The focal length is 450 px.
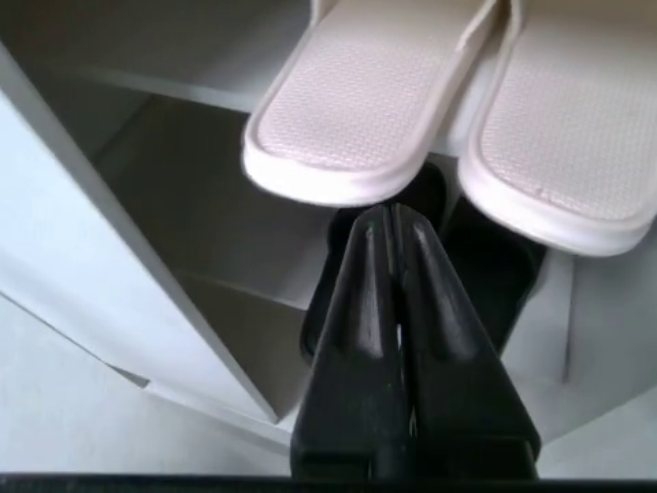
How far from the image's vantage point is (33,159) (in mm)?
260

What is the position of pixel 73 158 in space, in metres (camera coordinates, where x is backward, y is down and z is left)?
(-0.259, -0.050, 0.143)

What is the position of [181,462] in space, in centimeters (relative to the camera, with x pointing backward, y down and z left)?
(-73.9, 35.1, 23.9)

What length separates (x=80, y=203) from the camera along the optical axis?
283 mm

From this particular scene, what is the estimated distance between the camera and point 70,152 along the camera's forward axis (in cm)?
25.7

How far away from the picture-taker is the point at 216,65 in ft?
0.949

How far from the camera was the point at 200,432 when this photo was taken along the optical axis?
0.759 m

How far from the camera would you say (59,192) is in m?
0.280

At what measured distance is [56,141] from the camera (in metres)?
0.248

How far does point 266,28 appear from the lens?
303 millimetres

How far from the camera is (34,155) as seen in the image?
25.6cm
